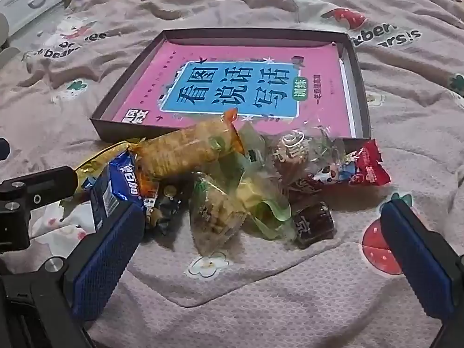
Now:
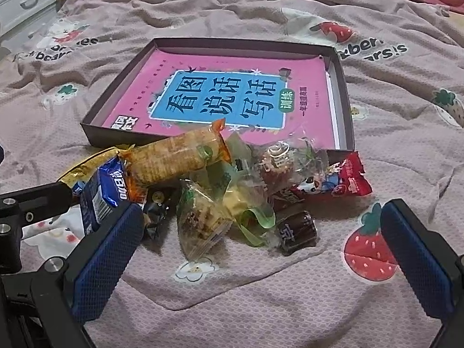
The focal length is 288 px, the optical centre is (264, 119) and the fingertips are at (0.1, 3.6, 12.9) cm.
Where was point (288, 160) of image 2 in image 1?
[303, 149]
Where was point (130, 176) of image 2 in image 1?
[141, 170]
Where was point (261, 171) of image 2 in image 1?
[275, 162]
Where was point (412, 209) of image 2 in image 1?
[432, 198]
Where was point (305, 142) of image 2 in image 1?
[320, 131]
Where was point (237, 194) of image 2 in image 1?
[251, 186]
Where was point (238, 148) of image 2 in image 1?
[251, 138]
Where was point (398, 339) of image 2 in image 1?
[417, 334]
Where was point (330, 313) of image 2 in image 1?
[348, 309]
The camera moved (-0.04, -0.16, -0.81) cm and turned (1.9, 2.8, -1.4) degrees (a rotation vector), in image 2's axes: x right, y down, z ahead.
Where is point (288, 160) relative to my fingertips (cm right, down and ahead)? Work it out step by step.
Same point in image 1: (303, 149)
Lens distortion: small
Without the rotation = (303, 149) rotated by (-1.9, -2.8, 1.4) degrees = (288, 159)
Parallax in y = 159 - 160 = -1 px, too small to triangulate
Depth ≈ 22.8 cm
Right of the camera = (x - centre x) * depth / focal length = (288 - 264) * 22.8 / 288 = 1.9 cm
Down from the camera = (y - centre y) * depth / focal length = (160 - 119) * 22.8 / 288 = 3.2 cm
From the fingertips = (right, down, depth) - fingertips = (1.9, 3.2, 22.8) - (0.1, 3.6, 12.9) = (1.8, -0.4, 9.9) cm
Is that point where the fingertips would close? no
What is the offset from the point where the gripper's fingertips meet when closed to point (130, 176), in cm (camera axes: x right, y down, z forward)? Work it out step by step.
Same point in image 1: (141, 170)
Lens distortion: too large to triangulate
Depth ≈ 23.4 cm
Right of the camera ≈ -11.9 cm
Down from the camera ≈ 5.1 cm
From the fingertips = (right, down, depth) - fingertips = (-11.9, 5.1, 23.4) - (0.1, 3.6, 12.9) = (-12.0, 1.5, 10.5) cm
Is that point where the fingertips would close? no
